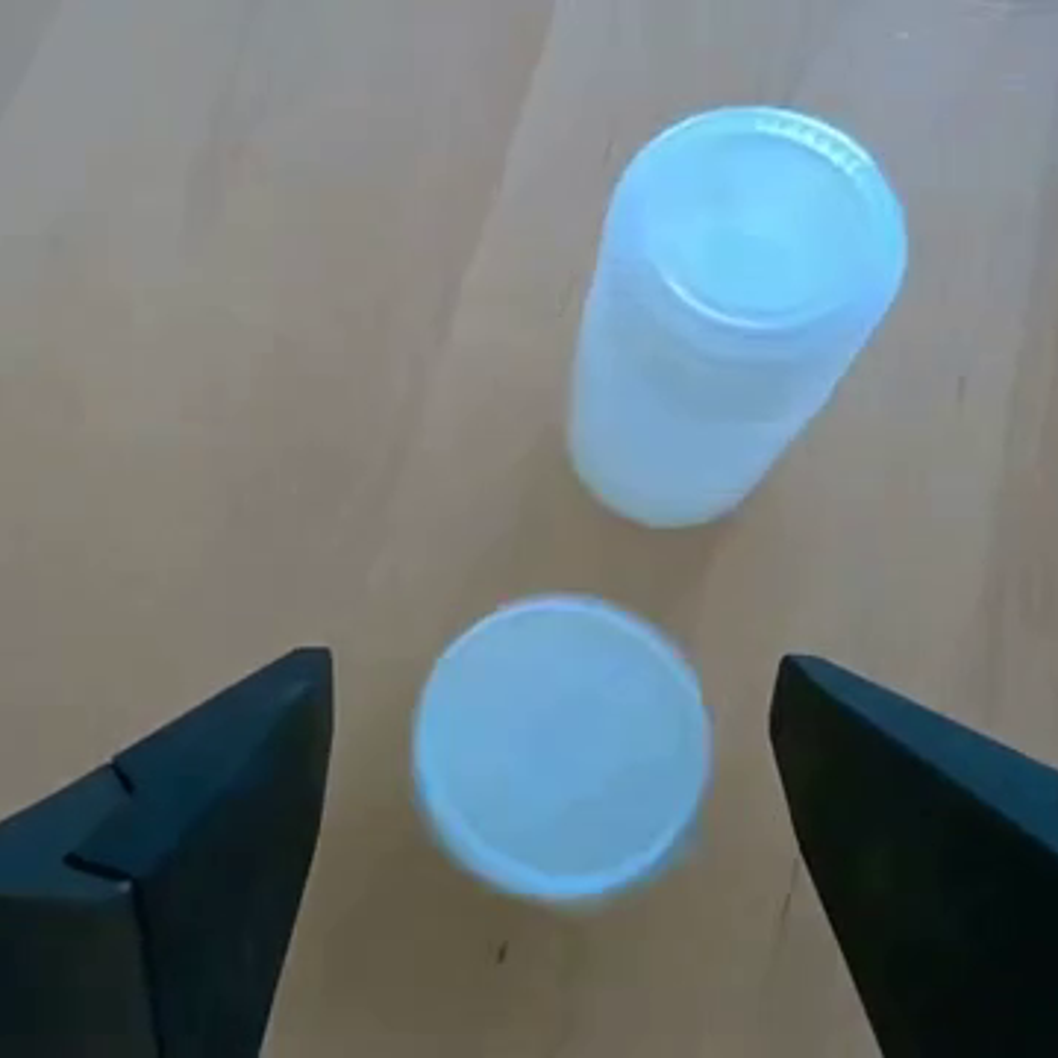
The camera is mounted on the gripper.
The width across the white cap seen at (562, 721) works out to three centimetres.
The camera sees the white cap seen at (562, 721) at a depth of nine centimetres.
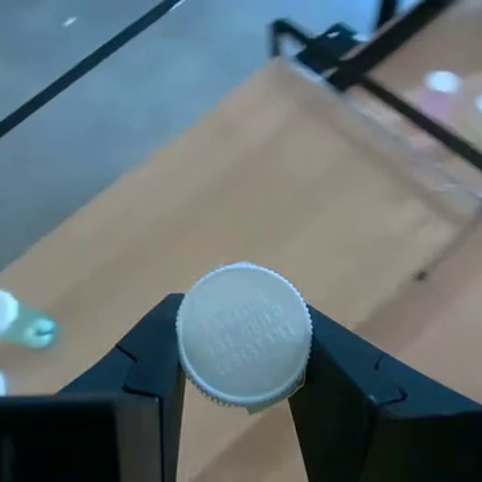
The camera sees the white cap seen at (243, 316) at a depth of eight centimetres.
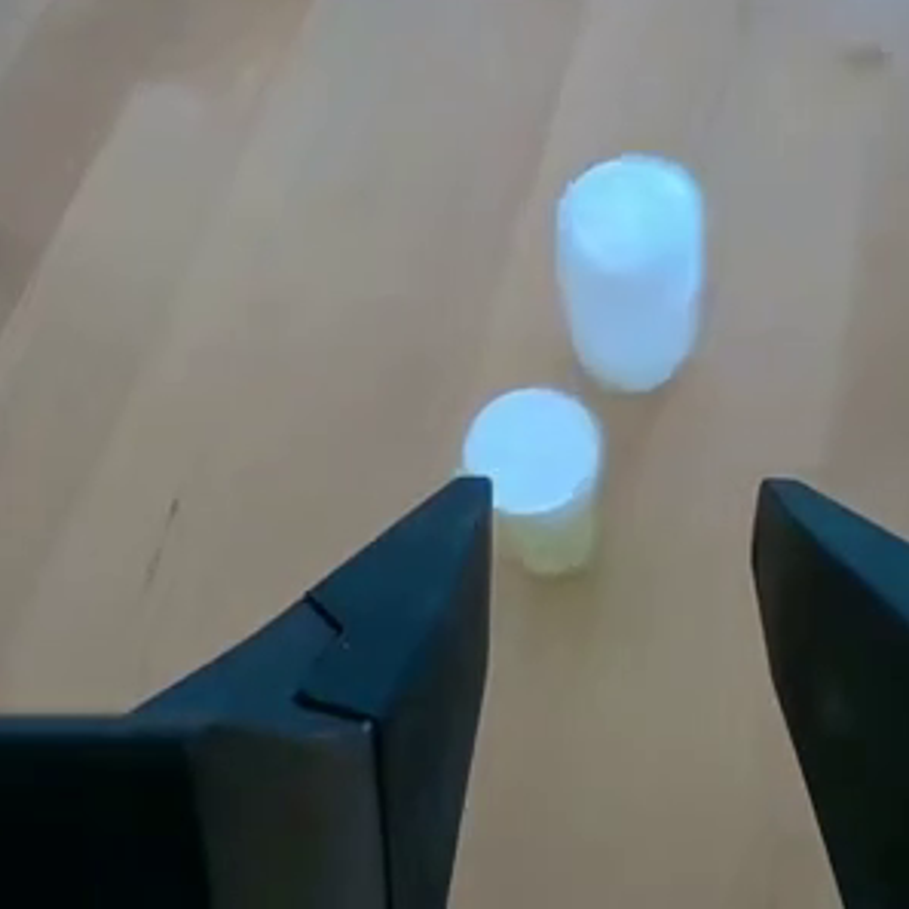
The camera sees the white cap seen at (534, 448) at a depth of twenty centimetres.
